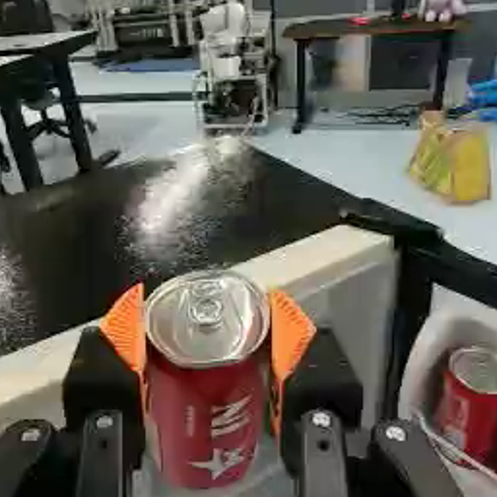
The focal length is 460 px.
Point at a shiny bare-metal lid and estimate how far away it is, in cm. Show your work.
Position in the image: (206, 317)
Opposite edges: (146, 319), (268, 319)
Size in pixels = 268 - 146 = 122 px
Actual size ≈ 4.7 cm
Depth = focal length · actual size / size in pixels = 460 · 4.7 / 122 = 17.7 cm
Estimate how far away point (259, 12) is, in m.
3.342
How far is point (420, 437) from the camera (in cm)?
12.1
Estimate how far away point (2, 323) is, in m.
0.411
